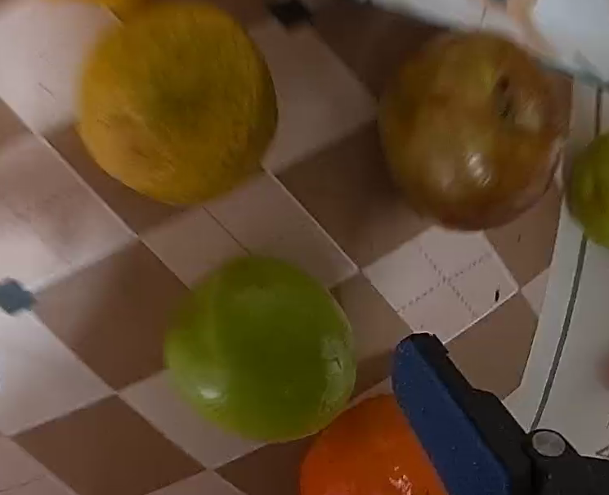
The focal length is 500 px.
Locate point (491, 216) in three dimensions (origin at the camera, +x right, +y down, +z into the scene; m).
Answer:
(0.059, -0.008, 0.150)

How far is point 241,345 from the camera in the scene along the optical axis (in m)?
0.136

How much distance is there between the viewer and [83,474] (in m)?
0.175

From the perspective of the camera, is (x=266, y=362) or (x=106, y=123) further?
(x=266, y=362)

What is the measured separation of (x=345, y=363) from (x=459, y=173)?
6.5 centimetres

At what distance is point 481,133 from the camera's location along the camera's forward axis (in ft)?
0.446

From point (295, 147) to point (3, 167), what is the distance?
10.5 centimetres

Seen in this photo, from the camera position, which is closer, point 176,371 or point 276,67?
point 176,371

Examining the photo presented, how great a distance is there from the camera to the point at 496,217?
150 millimetres

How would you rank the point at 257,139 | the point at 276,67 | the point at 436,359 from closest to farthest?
the point at 436,359, the point at 257,139, the point at 276,67

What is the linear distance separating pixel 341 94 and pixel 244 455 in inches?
5.73

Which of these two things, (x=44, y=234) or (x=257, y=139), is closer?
(x=257, y=139)

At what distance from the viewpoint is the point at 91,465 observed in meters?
0.175

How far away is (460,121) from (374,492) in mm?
123

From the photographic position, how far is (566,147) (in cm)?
21.6

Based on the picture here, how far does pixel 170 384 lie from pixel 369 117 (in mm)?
124

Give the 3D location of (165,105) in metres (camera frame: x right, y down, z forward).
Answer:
(-0.032, -0.034, 0.112)

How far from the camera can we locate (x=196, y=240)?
17.3 cm

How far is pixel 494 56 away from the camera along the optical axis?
0.137 meters

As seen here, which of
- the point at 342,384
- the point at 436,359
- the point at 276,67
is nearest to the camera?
the point at 436,359

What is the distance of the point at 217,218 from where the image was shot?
0.174m

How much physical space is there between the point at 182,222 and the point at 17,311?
0.227ft

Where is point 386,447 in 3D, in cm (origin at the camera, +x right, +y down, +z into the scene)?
(3.1, 6.9, 16.5)
